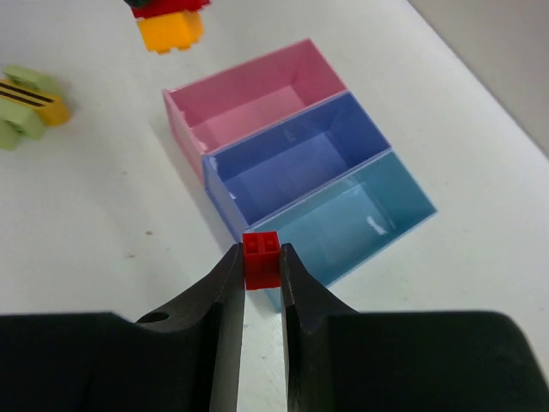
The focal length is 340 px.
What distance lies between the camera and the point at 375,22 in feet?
1.584

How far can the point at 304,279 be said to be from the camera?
10.0 cm

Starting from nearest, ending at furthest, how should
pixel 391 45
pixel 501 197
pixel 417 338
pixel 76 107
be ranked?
1. pixel 417 338
2. pixel 76 107
3. pixel 501 197
4. pixel 391 45

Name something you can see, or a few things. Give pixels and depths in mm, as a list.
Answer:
- small red brick [262, 260]: 126 mm

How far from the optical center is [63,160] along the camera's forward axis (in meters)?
0.340

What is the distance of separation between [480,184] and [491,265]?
0.333 ft

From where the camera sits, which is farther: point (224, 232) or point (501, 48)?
point (501, 48)

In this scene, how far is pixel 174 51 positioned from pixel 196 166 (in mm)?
169

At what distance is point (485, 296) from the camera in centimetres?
37.1

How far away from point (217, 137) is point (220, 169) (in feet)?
0.205

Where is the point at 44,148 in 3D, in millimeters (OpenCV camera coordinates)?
(-236, -61, 341)

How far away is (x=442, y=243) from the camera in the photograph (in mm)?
383

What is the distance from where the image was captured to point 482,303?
367 mm

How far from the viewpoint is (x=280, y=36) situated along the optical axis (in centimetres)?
44.3

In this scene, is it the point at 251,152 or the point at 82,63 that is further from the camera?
the point at 82,63

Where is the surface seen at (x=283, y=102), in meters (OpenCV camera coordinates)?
(0.009, -0.127, 0.405)

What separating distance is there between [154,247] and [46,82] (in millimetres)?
195

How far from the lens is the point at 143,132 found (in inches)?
14.39
